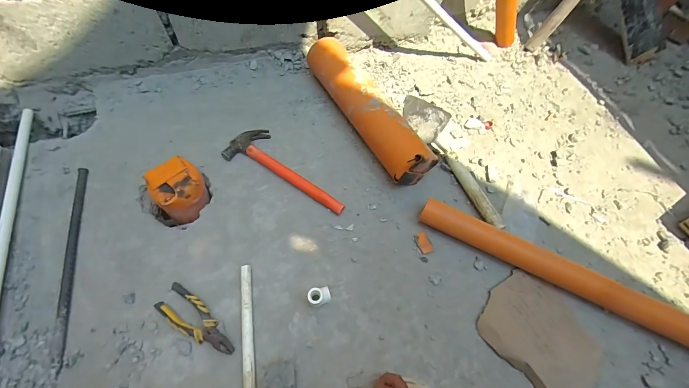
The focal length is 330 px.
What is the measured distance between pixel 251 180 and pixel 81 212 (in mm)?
361

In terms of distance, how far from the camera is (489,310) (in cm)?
63.9

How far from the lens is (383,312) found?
0.647 m

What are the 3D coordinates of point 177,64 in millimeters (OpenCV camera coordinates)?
(-450, -348, 878)

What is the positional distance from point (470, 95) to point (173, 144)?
0.787 metres

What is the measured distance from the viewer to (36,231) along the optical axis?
26.83 inches

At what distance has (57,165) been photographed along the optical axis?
753 mm

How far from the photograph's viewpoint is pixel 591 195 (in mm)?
755

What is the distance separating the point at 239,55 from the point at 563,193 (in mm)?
905

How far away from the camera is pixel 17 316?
609 mm

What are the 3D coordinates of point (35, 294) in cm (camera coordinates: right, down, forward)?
(-60.3, 19.5, 63.7)

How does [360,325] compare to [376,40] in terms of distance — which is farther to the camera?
[376,40]

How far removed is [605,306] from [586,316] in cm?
4.9

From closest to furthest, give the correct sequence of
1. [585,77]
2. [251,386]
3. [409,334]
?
1. [251,386]
2. [409,334]
3. [585,77]

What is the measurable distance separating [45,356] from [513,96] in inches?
47.01

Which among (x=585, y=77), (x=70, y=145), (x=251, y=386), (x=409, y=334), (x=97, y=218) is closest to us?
(x=251, y=386)

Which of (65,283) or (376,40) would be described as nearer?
(65,283)

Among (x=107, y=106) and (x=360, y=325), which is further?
(x=107, y=106)

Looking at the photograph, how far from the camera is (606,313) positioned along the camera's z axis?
2.114 ft

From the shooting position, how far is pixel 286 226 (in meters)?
0.724

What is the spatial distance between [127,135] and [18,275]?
36.2 cm

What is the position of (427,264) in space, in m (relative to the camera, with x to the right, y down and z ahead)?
(0.175, 0.149, 0.686)

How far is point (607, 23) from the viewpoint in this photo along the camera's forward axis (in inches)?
40.50
